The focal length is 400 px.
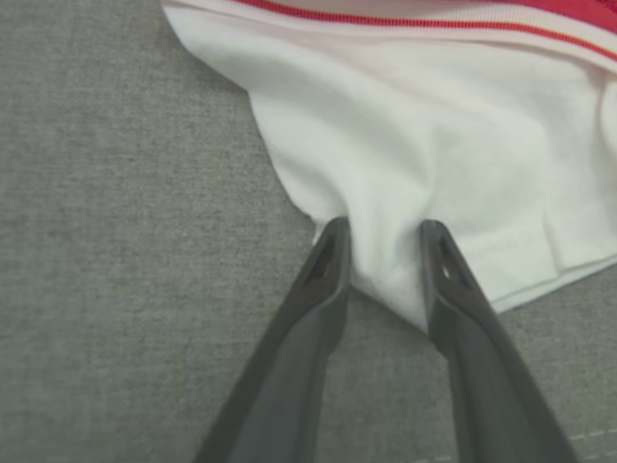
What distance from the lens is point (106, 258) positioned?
10.4 cm

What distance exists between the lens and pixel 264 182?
0.11m

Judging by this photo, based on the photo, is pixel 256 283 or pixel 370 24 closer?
pixel 256 283

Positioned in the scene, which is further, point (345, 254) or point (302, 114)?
point (302, 114)

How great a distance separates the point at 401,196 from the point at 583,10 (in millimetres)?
89

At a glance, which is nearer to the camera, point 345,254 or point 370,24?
point 345,254

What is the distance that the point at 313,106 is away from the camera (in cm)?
11.6

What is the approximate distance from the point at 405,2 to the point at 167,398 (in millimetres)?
131

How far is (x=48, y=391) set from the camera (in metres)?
0.10

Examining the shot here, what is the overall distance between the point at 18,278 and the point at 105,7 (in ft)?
0.28

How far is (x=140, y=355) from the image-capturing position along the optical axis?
9.8 centimetres

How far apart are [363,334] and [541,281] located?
54 millimetres

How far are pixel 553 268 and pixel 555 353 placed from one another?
0.02 meters

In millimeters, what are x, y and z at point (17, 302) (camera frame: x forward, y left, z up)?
(100, 65, -16)

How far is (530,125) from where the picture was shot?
0.364 feet

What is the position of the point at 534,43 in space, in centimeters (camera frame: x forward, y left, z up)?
(11.1, -6.9, 5.8)

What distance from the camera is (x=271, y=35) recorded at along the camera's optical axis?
11.2 centimetres

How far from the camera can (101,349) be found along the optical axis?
0.10 meters

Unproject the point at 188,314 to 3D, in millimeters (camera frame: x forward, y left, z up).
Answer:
(101, 28, -19)

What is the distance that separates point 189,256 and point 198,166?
0.02m

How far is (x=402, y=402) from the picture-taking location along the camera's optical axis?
0.321ft
